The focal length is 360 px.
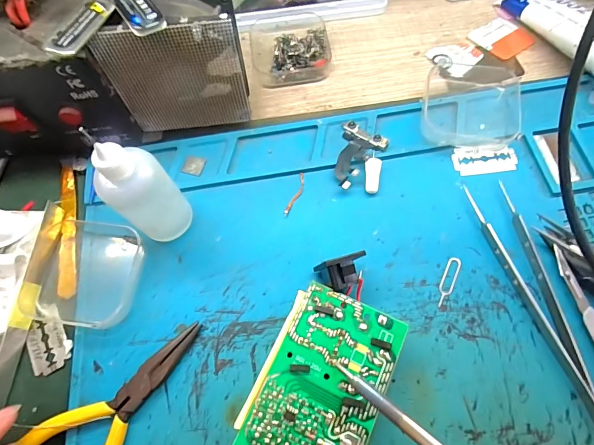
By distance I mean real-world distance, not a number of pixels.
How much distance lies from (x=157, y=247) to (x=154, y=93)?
0.099m

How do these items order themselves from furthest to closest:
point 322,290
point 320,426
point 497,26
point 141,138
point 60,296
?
point 497,26 → point 141,138 → point 60,296 → point 322,290 → point 320,426

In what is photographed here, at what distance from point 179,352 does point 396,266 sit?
140 millimetres

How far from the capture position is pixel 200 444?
190 mm

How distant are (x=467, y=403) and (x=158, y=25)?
0.258 meters

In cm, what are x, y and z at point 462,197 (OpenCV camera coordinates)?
(10.9, -1.6, 23.7)

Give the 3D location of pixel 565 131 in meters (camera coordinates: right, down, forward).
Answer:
(0.132, -0.045, 0.176)

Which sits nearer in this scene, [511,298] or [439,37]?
[511,298]

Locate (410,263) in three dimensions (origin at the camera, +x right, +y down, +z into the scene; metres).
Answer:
(0.071, 0.026, 0.223)

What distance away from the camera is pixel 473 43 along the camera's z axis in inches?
11.48

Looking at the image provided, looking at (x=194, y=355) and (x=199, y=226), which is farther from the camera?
(x=199, y=226)

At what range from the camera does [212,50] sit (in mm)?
208

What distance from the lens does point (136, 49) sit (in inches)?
7.88

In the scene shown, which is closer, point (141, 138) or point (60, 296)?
point (60, 296)

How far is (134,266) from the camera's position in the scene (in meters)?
0.228

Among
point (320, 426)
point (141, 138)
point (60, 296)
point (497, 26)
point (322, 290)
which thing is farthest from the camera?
point (497, 26)

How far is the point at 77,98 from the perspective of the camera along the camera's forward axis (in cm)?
21.4

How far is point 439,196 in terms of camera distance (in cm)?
23.8

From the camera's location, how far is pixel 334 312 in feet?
0.628

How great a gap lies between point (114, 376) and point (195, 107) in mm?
176

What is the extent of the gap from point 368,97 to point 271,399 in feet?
0.732

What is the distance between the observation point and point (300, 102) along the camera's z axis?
28.2cm

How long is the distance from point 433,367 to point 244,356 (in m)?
0.107
